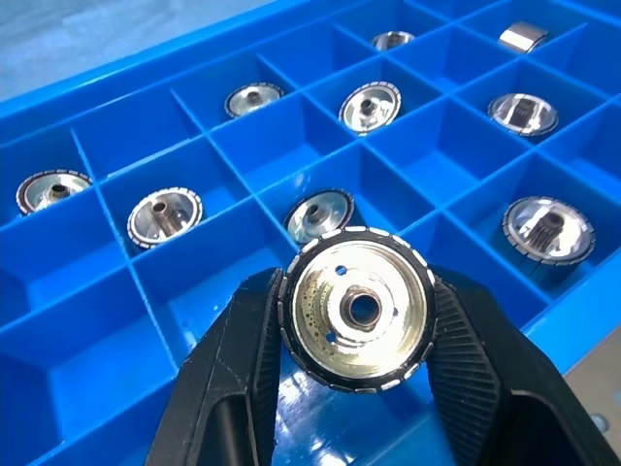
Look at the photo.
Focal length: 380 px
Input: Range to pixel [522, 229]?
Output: about 6.2 in
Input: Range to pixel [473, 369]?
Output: about 2.6 in
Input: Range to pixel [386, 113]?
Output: about 8.1 in
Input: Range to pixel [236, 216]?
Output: about 6.5 in
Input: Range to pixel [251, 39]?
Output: about 8.6 in
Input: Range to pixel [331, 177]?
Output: about 7.2 in
